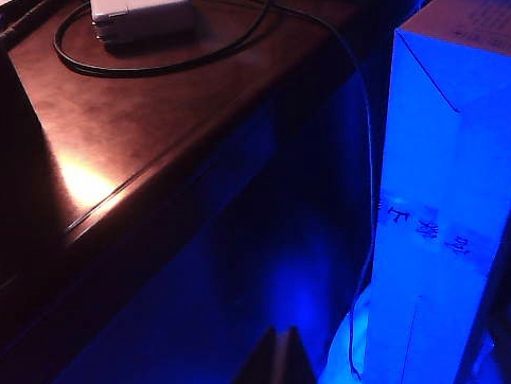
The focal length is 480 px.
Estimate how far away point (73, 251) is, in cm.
23.6
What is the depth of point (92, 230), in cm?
24.4
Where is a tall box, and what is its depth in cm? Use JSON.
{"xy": [479, 181], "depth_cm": 37.9}
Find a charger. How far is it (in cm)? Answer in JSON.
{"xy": [140, 7], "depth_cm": 39.9}
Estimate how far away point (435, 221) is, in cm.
42.6
